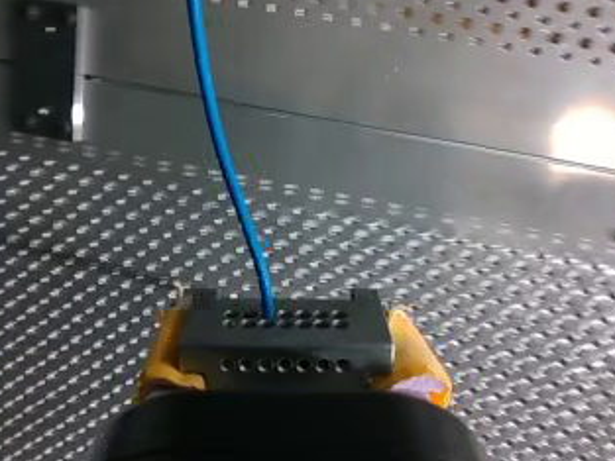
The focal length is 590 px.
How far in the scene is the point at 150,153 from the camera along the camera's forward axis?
0.454 meters

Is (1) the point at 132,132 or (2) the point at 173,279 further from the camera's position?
(2) the point at 173,279

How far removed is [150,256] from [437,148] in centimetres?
23.9

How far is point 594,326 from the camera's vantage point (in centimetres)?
46.4

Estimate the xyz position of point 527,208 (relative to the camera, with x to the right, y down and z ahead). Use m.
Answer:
(0.161, -0.016, 0.444)

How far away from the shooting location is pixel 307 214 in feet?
1.501

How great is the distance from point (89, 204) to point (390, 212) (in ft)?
0.783

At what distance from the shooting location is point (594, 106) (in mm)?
423

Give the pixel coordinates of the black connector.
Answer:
(285,336)

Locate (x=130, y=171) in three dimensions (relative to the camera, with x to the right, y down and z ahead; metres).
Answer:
(-0.139, -0.046, 0.459)

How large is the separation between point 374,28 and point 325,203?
12.8 centimetres

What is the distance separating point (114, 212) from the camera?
1.538ft

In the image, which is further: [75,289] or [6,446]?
[6,446]

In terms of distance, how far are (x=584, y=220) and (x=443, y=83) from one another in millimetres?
144

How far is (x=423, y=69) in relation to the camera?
1.391 ft

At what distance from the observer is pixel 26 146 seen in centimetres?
45.9

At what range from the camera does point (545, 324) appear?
1.530 feet

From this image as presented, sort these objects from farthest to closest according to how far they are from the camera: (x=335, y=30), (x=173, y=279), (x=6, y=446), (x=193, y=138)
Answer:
(x=6, y=446) → (x=173, y=279) → (x=193, y=138) → (x=335, y=30)
